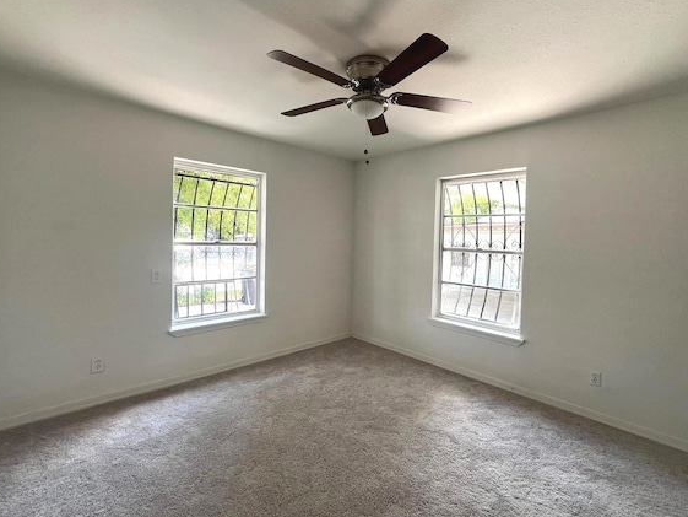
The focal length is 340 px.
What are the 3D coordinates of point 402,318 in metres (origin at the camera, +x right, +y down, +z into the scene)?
(0.73, 0.73, 4.18)

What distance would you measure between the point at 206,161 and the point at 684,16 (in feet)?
11.3

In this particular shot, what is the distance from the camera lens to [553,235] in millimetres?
2919

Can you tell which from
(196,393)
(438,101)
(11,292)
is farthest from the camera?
(196,393)

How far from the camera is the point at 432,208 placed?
3849mm

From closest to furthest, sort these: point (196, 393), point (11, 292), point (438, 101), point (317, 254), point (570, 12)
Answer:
point (570, 12) → point (438, 101) → point (11, 292) → point (196, 393) → point (317, 254)

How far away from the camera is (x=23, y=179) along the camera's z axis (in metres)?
2.47

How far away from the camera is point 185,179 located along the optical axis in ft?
11.0

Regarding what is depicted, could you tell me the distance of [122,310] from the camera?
2.94m

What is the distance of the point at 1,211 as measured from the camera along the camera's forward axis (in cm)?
240

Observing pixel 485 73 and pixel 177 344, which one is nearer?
pixel 485 73

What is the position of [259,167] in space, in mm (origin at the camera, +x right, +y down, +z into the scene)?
(-914, -995, 3740)

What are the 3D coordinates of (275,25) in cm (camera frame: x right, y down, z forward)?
(-34, -116, 168)

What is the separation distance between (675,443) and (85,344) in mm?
4396

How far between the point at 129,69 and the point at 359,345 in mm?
3607

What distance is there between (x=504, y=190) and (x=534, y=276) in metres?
0.91

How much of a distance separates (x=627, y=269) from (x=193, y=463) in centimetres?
329

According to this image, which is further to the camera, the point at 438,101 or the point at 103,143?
the point at 103,143

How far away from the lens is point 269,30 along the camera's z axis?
67.8 inches

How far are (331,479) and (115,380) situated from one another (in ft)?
6.79

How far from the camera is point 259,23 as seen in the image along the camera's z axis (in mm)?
1677

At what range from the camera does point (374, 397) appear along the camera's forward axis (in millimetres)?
3044

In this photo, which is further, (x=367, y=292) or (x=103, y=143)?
(x=367, y=292)
